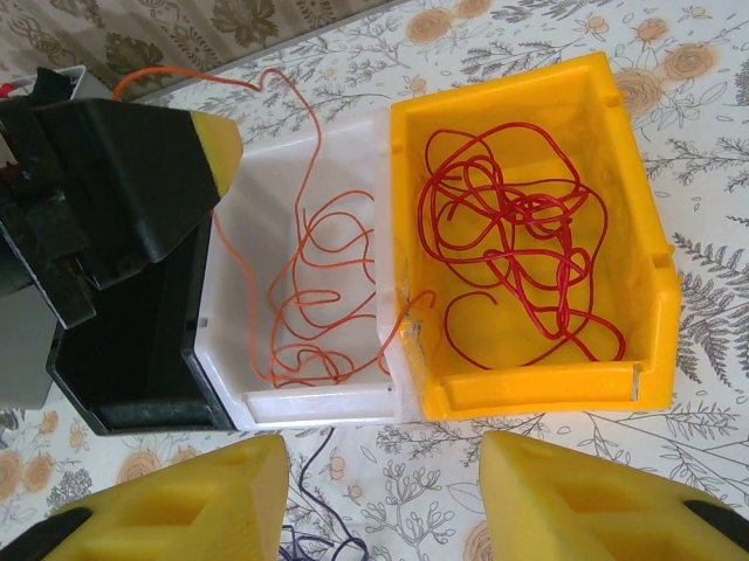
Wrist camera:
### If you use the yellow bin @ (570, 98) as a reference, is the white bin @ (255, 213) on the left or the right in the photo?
Left

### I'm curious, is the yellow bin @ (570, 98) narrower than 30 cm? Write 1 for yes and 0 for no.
1

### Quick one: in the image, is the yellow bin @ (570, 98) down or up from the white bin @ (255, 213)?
Up

